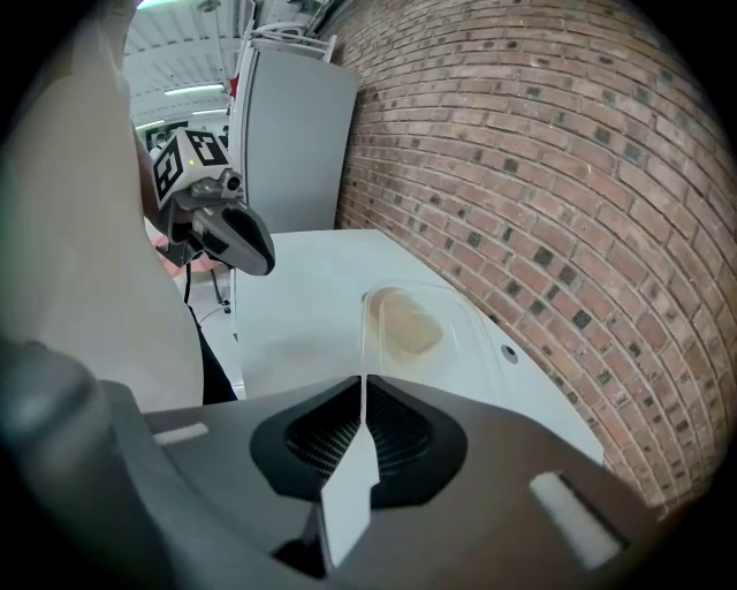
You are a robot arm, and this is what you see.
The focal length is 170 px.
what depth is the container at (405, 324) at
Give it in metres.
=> 0.360 metres
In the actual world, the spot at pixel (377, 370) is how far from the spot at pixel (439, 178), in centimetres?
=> 60.1 centimetres
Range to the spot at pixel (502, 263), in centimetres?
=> 41.2 centimetres
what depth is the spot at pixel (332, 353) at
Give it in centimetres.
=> 28.8 centimetres
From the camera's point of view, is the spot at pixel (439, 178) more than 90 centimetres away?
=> nope
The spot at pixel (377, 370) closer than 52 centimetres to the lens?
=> yep
